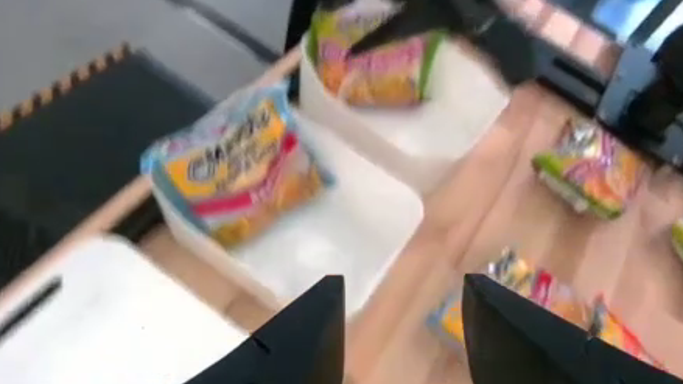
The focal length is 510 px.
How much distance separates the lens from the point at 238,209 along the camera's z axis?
420mm

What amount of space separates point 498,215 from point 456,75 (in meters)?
0.163

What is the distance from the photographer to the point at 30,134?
1.392 m

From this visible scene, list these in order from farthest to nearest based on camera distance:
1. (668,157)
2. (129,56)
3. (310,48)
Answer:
(129,56), (668,157), (310,48)

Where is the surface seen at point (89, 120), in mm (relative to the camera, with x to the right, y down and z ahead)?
(-714, -202, 1453)

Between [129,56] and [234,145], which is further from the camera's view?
[129,56]

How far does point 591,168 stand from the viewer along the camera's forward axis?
56.2cm

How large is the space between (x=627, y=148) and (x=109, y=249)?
63.2 centimetres

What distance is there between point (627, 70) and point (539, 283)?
434 mm

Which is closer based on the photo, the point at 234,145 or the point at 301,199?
the point at 234,145

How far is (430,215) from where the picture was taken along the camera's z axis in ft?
1.740

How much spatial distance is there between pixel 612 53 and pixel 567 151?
0.962 feet

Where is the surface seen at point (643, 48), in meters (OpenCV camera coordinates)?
(0.469, -0.222, 0.770)

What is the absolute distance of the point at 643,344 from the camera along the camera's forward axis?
0.500 m

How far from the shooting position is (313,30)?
1.670 feet

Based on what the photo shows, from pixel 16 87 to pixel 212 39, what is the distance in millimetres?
608

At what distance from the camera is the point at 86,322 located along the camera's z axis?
15.05 inches

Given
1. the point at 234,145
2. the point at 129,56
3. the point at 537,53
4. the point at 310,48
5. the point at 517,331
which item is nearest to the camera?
the point at 517,331

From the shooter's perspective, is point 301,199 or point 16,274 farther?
point 16,274

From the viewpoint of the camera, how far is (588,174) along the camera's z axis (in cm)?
55.7

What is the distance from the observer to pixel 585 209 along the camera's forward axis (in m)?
0.557

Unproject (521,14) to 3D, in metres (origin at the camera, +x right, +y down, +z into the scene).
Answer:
(0.274, -0.269, 0.763)

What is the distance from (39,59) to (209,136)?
1.461m
